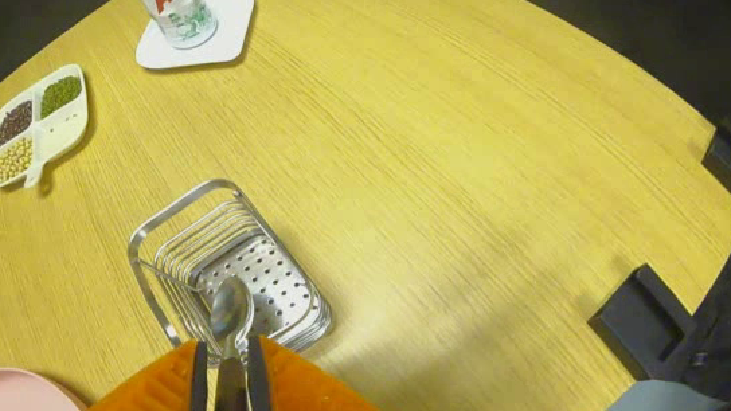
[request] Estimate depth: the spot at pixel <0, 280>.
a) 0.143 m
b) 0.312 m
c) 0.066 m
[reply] b
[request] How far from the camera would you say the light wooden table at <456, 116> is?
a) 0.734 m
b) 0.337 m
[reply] b
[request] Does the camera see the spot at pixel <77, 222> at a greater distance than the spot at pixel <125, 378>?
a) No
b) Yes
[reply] b
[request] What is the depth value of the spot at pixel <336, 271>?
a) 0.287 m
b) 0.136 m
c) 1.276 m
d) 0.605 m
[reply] a
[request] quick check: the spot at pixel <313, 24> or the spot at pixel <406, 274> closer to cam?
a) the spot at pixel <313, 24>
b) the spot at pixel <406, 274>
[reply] b
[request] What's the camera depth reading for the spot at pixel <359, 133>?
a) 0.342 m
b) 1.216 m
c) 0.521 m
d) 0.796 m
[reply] a
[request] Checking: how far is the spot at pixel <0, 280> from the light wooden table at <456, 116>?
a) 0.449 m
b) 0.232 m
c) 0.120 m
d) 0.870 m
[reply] a
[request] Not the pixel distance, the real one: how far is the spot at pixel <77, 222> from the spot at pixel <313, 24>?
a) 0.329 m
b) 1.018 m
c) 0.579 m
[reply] a
